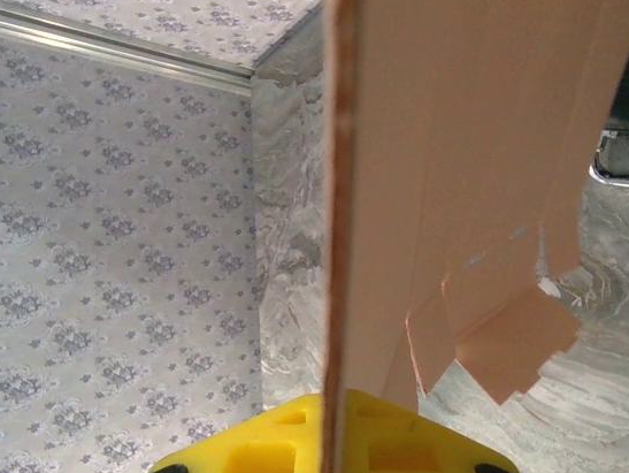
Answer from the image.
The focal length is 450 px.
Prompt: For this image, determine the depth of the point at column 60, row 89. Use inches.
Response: 27.9 in.

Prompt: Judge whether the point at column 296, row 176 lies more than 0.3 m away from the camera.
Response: Yes.

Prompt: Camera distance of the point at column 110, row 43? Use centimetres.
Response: 74.3 cm.

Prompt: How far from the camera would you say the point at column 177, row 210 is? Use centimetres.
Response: 79.0 cm.

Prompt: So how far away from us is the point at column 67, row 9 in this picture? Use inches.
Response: 26.7 in.

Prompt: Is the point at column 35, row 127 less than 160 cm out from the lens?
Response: Yes.

